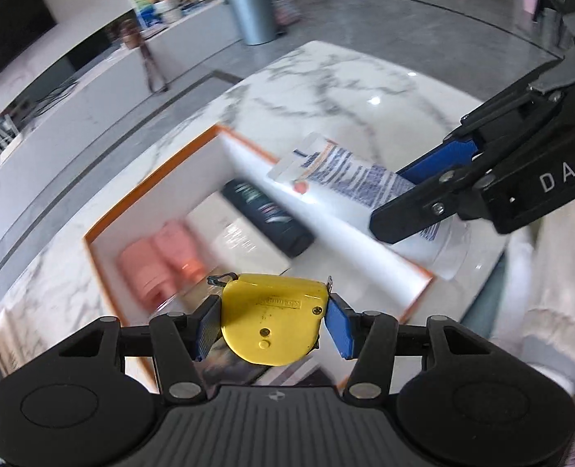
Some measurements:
### Less than 61 cm between the lens and the orange-rimmed white box at x=230, y=146?
yes

### Guess how far the grey bin at x=250, y=8 is from the lens. [cm]
Somewhere near 134.5 cm.

### What's the distance to the yellow tape measure at x=272, y=317 from the camera position? [cm]
Around 14.3 cm.

